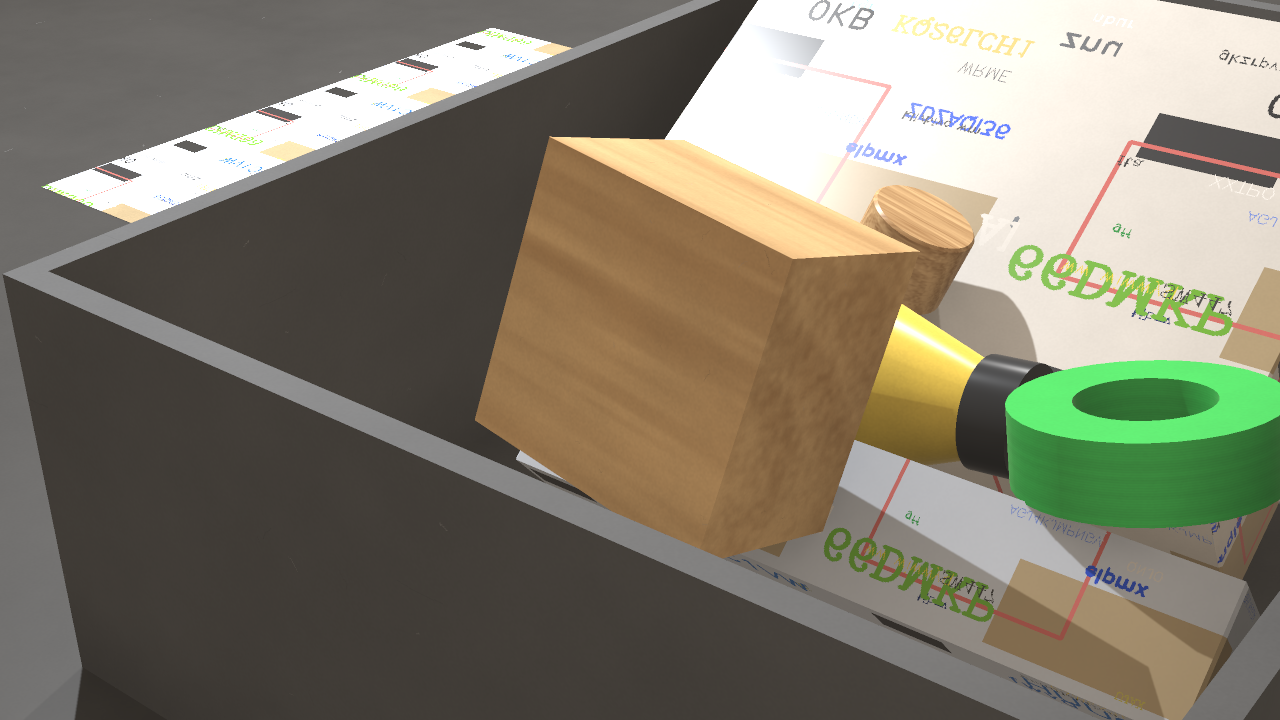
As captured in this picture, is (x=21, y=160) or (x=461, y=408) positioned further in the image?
(x=21, y=160)

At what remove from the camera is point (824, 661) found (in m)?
0.294

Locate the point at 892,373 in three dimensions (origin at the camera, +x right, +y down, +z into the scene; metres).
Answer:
(0.063, 0.003, 0.431)

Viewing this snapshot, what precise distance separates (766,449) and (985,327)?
0.145m

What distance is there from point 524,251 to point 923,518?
0.110 m

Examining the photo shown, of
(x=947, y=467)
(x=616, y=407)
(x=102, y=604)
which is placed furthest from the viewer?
(x=947, y=467)

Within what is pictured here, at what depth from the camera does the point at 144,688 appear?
458mm

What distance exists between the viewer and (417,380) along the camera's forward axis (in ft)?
1.783

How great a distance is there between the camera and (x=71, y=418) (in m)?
0.426

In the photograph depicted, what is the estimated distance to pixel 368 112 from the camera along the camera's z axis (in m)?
0.863

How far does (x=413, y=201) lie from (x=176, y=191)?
0.294m

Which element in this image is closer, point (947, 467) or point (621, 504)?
point (621, 504)

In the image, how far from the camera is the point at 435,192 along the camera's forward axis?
52.5cm

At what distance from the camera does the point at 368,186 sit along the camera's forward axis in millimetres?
501

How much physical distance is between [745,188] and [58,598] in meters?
0.250

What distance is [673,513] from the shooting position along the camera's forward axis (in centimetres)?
37.1

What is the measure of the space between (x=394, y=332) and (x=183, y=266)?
88 millimetres

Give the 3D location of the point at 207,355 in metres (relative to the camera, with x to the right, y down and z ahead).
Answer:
(-0.096, -0.001, 0.382)

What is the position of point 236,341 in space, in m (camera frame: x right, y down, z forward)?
(-0.112, -0.005, 0.477)

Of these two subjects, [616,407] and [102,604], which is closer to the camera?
[616,407]

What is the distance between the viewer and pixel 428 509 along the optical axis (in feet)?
1.142

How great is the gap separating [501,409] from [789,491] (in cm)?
7.0

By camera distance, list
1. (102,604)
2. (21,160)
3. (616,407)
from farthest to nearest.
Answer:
1. (21,160)
2. (102,604)
3. (616,407)
